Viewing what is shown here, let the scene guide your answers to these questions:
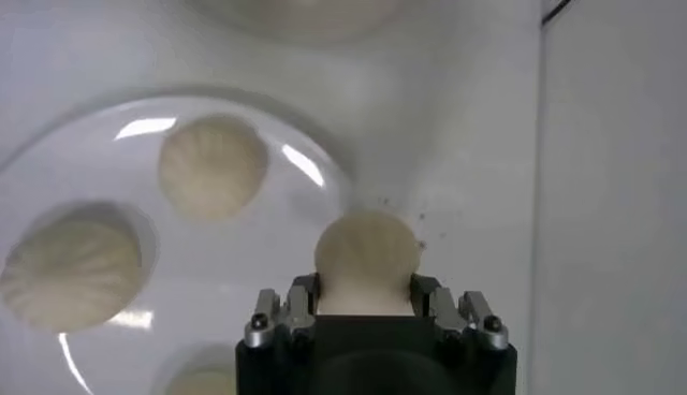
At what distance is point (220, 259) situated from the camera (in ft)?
1.111

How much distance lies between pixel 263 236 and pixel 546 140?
0.332 meters

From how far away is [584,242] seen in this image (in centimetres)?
33.7

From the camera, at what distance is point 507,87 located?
377 millimetres

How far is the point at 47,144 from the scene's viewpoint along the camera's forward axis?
11.98 inches

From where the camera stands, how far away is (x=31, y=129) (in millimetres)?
306

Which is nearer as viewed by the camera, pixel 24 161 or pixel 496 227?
pixel 24 161

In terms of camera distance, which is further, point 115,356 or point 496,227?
point 496,227

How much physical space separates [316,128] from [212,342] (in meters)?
0.232

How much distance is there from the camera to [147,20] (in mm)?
313

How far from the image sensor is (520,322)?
37.9 centimetres

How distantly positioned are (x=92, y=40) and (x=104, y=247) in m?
0.185

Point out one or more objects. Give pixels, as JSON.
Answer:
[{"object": "held baozi", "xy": [367, 261]}]

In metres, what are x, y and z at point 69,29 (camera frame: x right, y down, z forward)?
(-0.247, -0.150, 0.309)

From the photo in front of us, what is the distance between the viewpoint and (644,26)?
0.331m

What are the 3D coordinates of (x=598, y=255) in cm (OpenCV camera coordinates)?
(23.1, 5.2, 32.1)

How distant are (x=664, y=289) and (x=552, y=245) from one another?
105 mm
